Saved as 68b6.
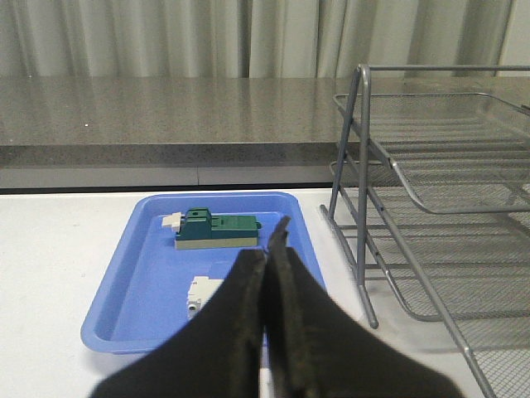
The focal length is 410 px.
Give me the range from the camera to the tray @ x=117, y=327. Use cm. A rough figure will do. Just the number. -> 45
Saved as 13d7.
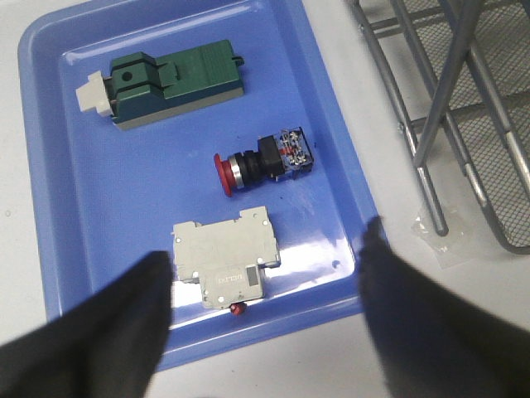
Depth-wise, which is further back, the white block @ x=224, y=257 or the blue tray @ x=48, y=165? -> blue tray
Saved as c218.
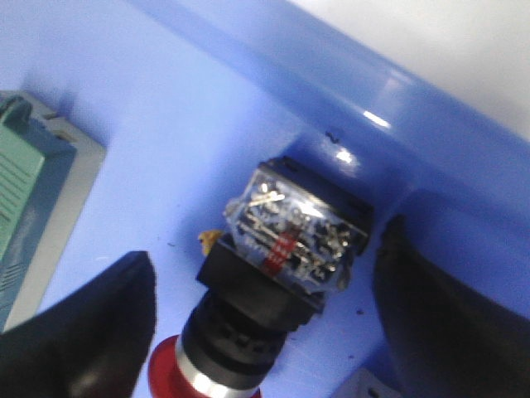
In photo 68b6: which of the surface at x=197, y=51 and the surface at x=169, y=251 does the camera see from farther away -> surface at x=197, y=51
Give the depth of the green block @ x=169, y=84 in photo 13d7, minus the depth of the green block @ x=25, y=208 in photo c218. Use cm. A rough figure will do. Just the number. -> 22
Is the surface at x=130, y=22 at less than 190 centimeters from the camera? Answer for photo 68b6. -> yes
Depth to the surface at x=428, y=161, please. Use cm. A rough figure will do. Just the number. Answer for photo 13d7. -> 35
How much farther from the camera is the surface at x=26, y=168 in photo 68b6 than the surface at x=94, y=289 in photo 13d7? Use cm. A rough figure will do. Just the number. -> 39
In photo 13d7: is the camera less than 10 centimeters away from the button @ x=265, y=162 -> no
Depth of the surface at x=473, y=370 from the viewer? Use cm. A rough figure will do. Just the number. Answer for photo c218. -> 7
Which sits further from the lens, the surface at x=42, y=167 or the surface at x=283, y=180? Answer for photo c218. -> surface at x=42, y=167
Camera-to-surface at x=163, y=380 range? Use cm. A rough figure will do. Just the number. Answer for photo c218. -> 12
